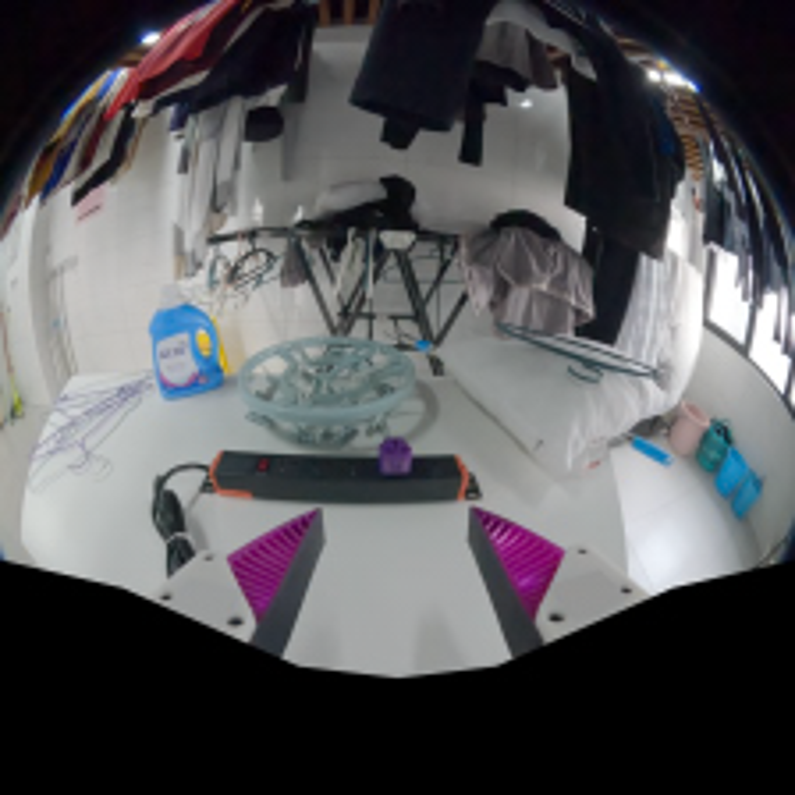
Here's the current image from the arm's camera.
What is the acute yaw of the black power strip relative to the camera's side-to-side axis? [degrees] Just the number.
6
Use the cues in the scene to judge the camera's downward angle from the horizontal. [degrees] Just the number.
30
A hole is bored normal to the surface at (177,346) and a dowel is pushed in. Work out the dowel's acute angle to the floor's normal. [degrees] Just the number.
86
